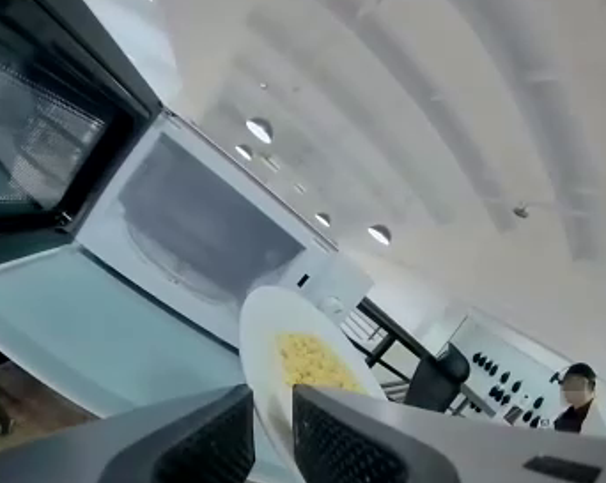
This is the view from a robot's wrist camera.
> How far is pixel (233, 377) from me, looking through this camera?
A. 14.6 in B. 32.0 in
A
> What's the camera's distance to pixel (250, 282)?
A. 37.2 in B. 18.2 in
B
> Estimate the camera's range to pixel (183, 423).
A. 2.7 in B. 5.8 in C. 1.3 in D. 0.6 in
A
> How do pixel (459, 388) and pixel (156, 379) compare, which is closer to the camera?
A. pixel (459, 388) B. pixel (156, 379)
B
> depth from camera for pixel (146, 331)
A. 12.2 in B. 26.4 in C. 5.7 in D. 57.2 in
A
